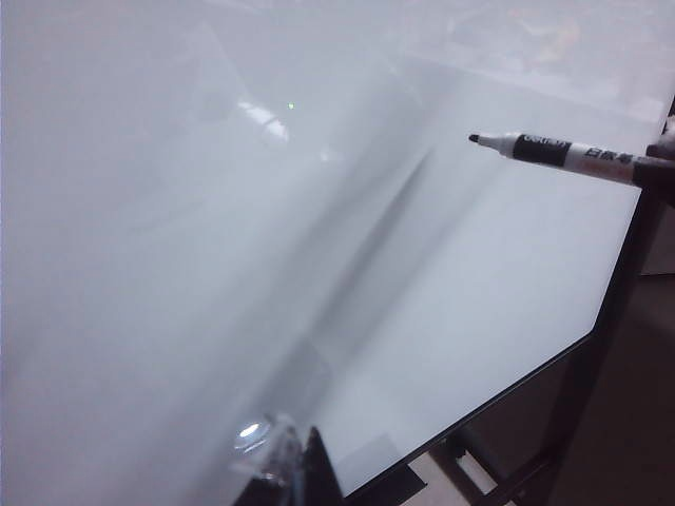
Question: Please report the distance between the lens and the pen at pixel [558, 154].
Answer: 0.251 metres or so.

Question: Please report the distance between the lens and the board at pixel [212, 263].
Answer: 0.263 metres or so.

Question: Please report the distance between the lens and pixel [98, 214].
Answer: 0.216 metres or so.

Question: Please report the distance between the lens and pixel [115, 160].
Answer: 0.208 metres or so.

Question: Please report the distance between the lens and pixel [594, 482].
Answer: 1.162 metres or so.

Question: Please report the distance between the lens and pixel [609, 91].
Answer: 0.388 metres or so.

